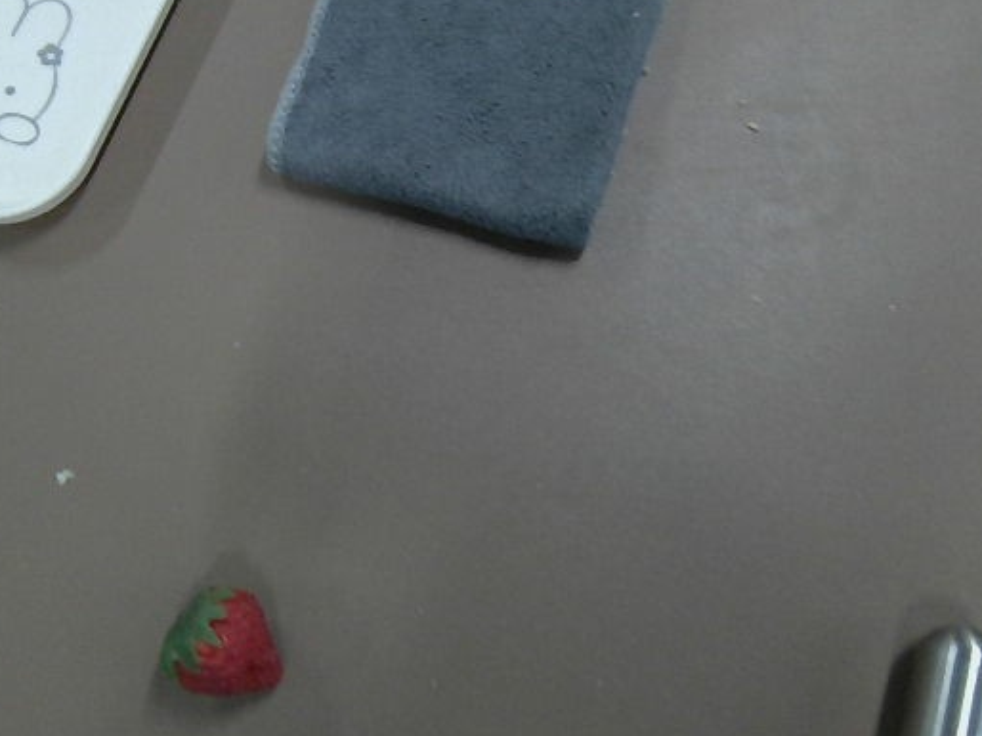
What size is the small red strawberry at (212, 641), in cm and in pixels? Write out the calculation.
True span ≈ 3.2 cm
Edge pixels: (165, 641), (272, 641)
Span in pixels = 272 - 165 = 107 px
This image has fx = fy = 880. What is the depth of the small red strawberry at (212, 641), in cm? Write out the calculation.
Depth = focal length · true span / span in pixels = 880 · 3.2 / 107 = 26.3 cm
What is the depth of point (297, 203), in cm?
32.5
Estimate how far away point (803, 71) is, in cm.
33.3
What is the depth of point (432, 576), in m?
0.288
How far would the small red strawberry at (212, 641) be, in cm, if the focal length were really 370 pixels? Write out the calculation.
Depth = focal length · true span / span in pixels = 370 · 3.2 / 107 = 11.1 cm
